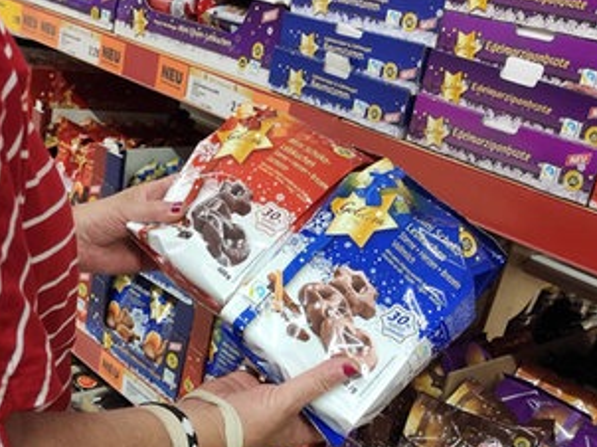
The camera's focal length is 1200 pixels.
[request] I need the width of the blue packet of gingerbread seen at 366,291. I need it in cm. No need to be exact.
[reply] 16 cm
